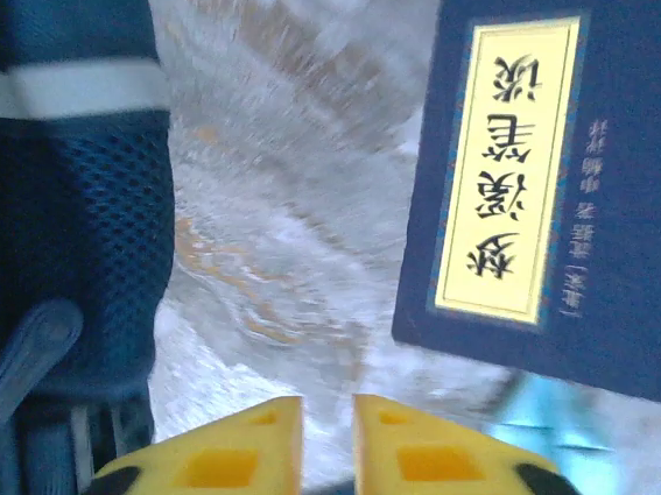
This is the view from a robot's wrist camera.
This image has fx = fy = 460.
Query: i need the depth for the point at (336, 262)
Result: 21.5 cm
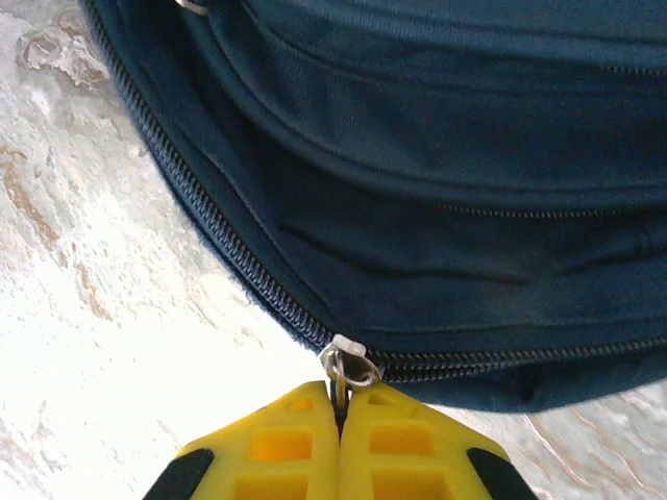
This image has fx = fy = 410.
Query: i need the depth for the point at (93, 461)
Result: 21.8 cm
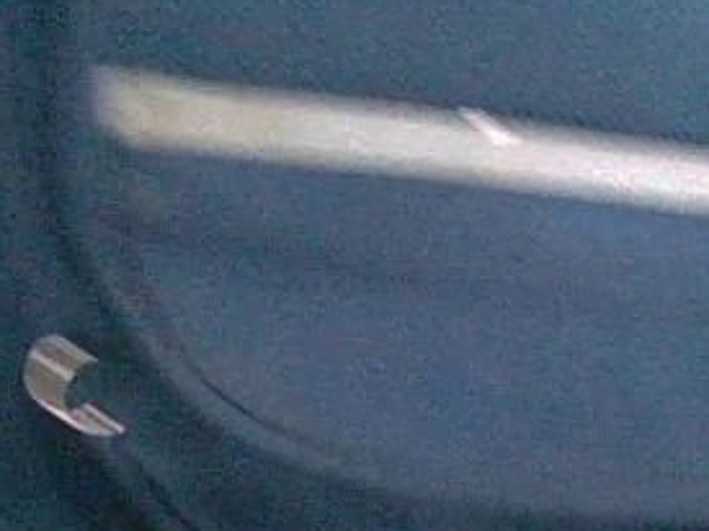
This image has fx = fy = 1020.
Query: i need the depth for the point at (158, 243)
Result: 15.0 cm
